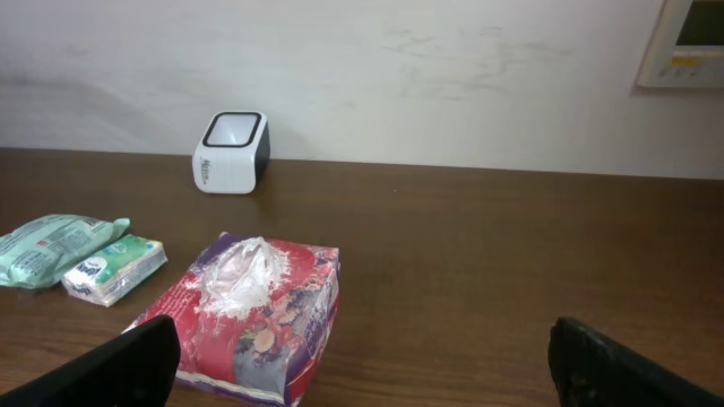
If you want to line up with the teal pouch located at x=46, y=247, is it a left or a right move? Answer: The teal pouch located at x=46, y=247 lies to the gripper's left.
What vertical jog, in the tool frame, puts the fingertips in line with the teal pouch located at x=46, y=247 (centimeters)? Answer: The up/down move of the end effector in its own frame that lines it up with the teal pouch located at x=46, y=247 is 11.1 centimetres down.
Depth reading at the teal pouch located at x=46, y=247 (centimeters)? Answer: In this image, the depth of the teal pouch located at x=46, y=247 is roughly 34.5 centimetres.
